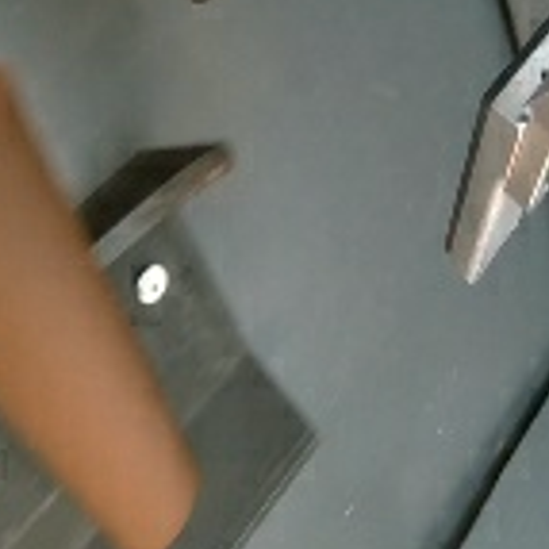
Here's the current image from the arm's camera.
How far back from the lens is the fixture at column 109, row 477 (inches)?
7 in
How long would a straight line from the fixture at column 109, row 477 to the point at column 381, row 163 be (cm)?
17 cm
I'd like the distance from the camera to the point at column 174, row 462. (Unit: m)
0.21 m
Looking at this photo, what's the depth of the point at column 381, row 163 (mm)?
293 mm
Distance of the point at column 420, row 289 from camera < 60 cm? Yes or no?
Yes
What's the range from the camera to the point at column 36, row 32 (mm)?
211 mm
